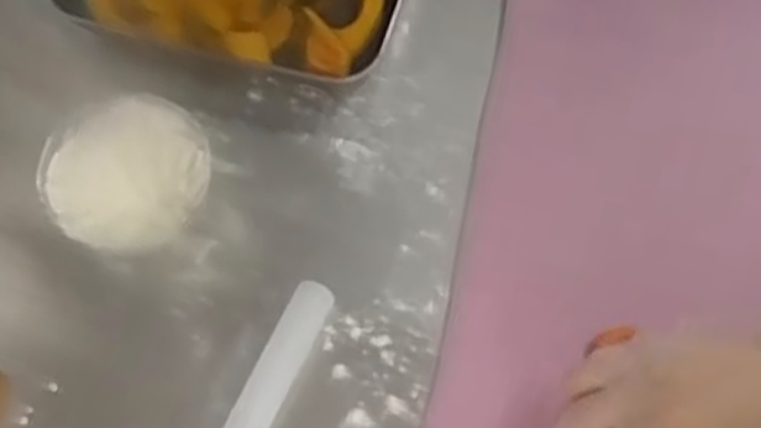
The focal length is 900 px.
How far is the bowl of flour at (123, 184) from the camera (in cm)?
60.6
